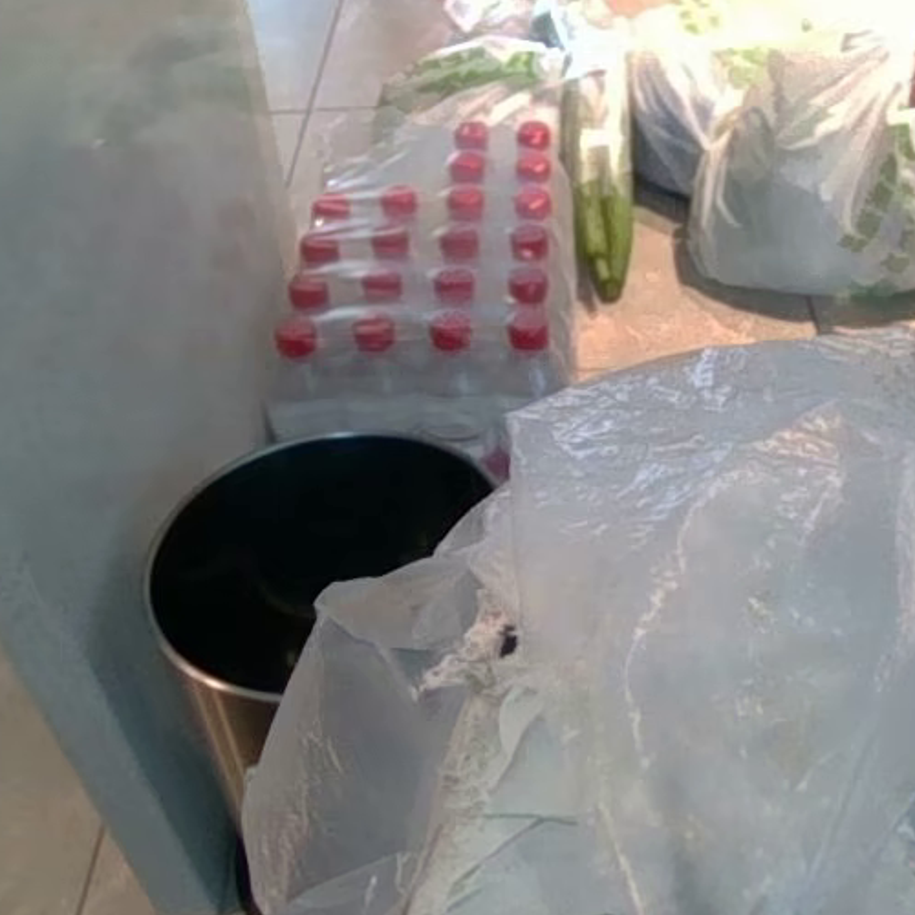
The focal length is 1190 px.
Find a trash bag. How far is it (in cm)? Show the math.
Pixel: (882, 169)
Edges: (875, 35), (881, 293)
Apparent size = √((881 - 875)² + (293 - 35)²) = 258 px
Actual size ≈ 25.5 cm
Depth = focal length × actual size / apparent size = 1190 × 25.5 / 258 = 117.6 cm
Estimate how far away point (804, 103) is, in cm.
119.4
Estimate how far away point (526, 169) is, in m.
1.108
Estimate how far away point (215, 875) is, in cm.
80.3
